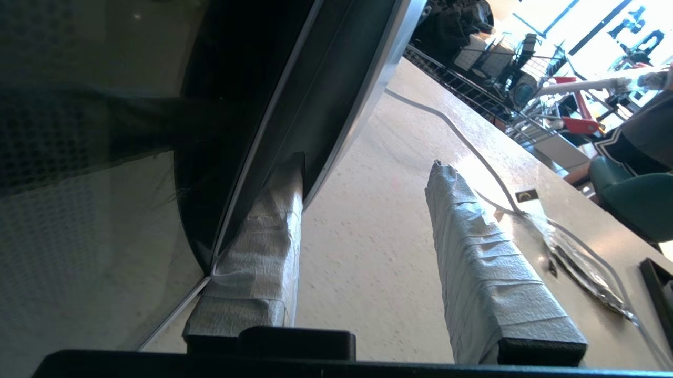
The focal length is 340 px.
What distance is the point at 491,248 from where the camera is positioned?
3.69 inches

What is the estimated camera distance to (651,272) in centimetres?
55.6

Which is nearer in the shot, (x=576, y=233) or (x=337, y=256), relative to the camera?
(x=337, y=256)

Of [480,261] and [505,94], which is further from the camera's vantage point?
[505,94]

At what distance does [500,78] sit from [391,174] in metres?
0.84

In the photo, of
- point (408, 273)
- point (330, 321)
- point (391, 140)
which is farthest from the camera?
point (391, 140)

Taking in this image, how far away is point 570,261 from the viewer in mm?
477

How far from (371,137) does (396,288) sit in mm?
213

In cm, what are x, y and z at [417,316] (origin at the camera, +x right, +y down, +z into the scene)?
(7.3, 11.7, 31.0)

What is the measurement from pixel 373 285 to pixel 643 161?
2432 mm

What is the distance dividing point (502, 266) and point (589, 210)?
68.0 cm

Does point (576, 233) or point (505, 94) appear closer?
point (576, 233)

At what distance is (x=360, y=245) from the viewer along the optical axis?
0.33 meters

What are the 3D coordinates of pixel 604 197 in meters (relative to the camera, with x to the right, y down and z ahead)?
(1.345, 0.039, 1.678)

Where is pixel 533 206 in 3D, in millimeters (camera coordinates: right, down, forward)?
(282, 25, 484)

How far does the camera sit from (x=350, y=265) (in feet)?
1.02

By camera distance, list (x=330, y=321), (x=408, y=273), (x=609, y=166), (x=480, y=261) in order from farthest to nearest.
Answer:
(x=609, y=166) → (x=408, y=273) → (x=330, y=321) → (x=480, y=261)

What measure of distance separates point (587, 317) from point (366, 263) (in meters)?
0.32

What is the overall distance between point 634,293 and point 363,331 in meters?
0.50

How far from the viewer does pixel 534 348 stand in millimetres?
69

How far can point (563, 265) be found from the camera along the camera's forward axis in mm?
464

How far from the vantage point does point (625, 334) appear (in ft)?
1.44

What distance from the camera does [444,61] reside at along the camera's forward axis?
1065 millimetres
